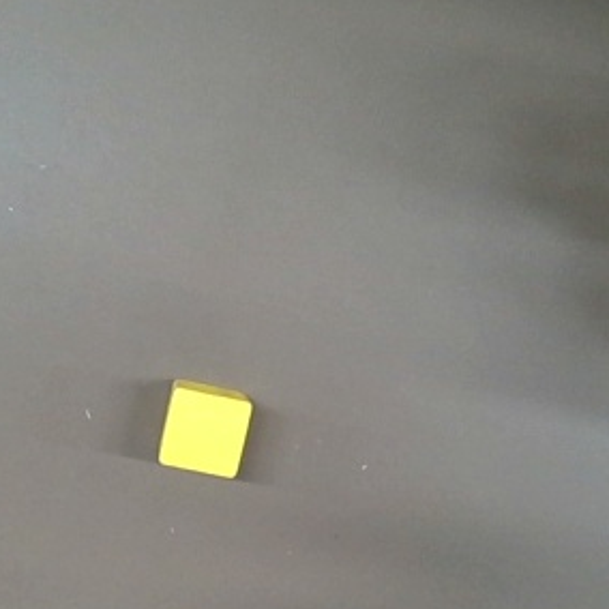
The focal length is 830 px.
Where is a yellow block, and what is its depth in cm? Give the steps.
Location: (206, 417)
Edge pixels: (197, 470), (215, 386)
Span in pixels = √((215 − 197)² + (470 − 386)²) = 86 px
True span ≈ 5.4 cm
Depth = focal length × true span ÷ span in pixels = 830 × 5.4 ÷ 86 = 52.1 cm
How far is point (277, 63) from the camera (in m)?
0.525
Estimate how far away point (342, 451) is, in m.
0.570
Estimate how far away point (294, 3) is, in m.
0.519
